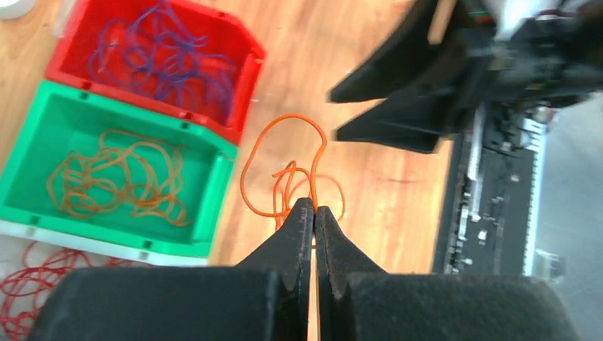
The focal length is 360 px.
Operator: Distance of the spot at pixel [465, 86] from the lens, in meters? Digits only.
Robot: 0.220
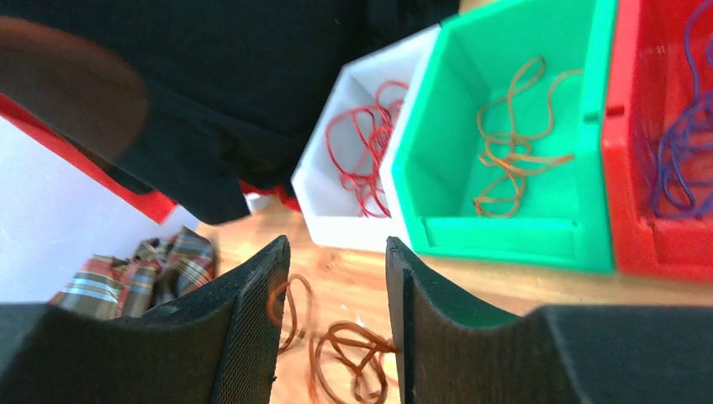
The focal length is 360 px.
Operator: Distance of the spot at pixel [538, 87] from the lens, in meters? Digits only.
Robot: 0.291
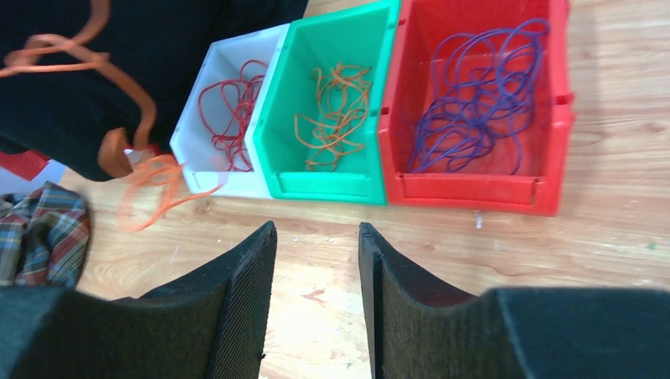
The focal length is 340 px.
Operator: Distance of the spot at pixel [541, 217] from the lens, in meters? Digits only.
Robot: 0.254
